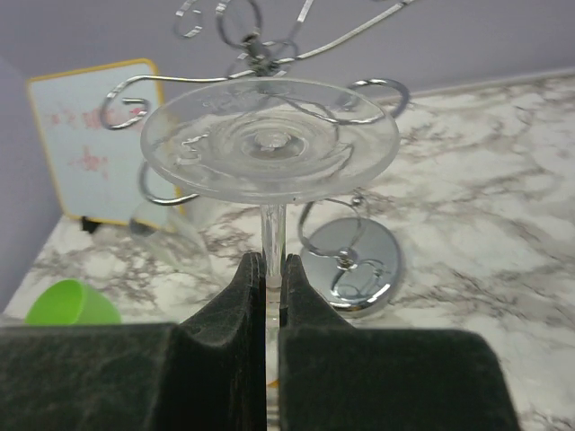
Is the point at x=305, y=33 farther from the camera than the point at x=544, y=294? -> Yes
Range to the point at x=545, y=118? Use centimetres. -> 52.3
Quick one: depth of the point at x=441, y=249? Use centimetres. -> 46.4
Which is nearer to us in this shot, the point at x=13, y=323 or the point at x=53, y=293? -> point at x=53, y=293
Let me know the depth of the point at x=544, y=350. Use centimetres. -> 36.6
